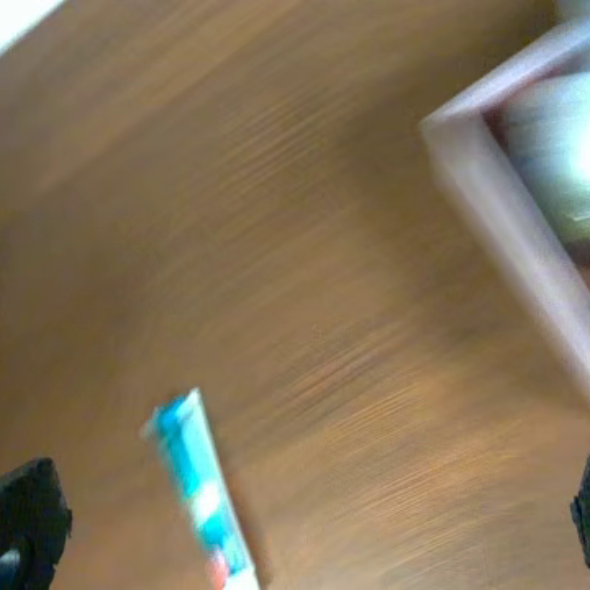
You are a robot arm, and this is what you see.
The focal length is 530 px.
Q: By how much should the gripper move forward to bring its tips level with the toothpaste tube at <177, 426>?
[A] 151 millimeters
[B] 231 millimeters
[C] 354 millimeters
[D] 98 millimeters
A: B
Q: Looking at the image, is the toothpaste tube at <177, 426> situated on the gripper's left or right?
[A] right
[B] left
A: B
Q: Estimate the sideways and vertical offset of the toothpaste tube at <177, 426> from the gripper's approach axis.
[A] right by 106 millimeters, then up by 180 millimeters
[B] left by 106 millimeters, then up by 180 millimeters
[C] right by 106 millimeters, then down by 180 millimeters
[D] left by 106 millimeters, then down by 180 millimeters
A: D
